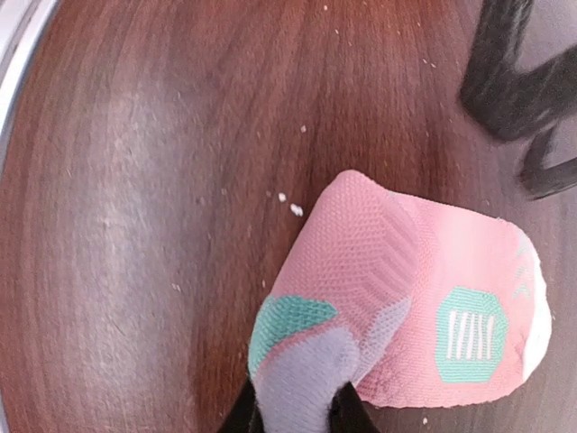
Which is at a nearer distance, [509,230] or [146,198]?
[146,198]

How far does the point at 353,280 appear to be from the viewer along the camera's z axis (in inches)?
3.08

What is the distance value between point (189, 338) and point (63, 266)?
0.055m

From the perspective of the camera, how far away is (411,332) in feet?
0.355

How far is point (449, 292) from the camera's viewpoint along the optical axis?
0.115 metres

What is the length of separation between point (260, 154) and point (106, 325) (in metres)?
0.086

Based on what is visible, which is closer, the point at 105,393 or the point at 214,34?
the point at 105,393

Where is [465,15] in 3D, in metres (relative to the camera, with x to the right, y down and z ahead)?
(0.118, -0.136, 0.155)

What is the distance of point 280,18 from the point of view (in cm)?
12.0

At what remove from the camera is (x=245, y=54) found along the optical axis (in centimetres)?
11.4

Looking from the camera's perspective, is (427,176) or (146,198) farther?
(427,176)

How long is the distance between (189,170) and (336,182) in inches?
2.08

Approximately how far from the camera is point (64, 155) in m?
0.093

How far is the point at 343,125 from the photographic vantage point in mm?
121

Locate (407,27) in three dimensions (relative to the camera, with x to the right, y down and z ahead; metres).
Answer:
(0.063, -0.103, 0.138)

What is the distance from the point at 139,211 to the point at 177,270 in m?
0.025

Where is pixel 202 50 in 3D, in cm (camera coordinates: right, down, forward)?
(-3.7, -6.8, 11.0)

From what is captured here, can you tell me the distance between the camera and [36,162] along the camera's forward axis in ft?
0.296

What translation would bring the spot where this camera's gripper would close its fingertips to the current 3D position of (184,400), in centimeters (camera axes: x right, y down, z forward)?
(-4.2, 1.5, 0.3)

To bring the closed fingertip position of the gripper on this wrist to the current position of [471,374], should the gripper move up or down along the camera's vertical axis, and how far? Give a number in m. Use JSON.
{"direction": "down", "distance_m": 0.018}

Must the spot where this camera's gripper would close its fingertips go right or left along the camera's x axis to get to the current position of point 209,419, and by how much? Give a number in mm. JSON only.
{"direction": "left", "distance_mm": 34}

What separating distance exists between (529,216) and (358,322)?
0.489 ft

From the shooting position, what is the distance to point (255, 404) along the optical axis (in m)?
0.066

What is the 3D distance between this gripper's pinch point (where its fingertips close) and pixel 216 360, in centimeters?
3.1

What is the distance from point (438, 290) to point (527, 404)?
5.80 inches
